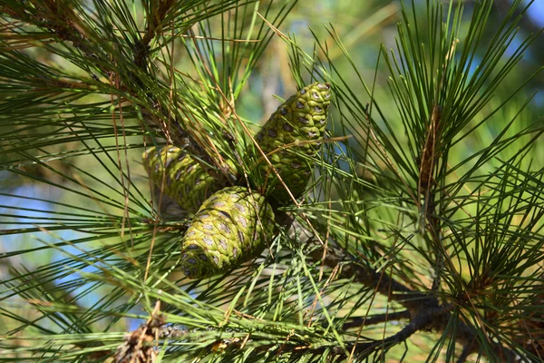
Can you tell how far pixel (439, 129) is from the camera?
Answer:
59 centimeters
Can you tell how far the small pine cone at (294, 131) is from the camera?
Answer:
57 centimeters
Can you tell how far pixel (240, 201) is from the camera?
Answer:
56 centimeters
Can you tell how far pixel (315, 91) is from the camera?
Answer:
56 centimeters
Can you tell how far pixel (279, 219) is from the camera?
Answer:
61 centimeters
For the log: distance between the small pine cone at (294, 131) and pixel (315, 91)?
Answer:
3 centimeters
